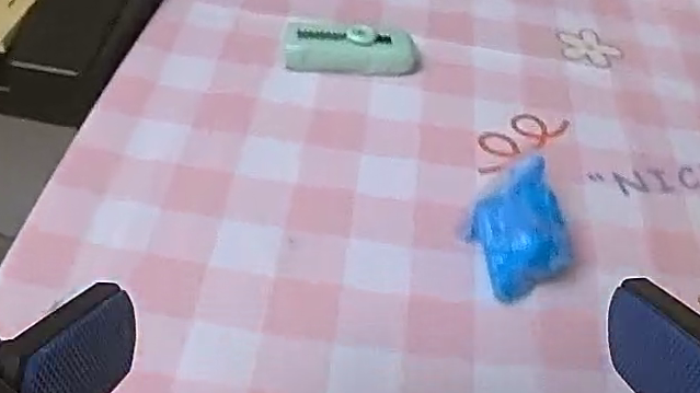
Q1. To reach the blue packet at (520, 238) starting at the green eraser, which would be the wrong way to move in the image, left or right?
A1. left

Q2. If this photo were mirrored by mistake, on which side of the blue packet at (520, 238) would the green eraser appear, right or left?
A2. right

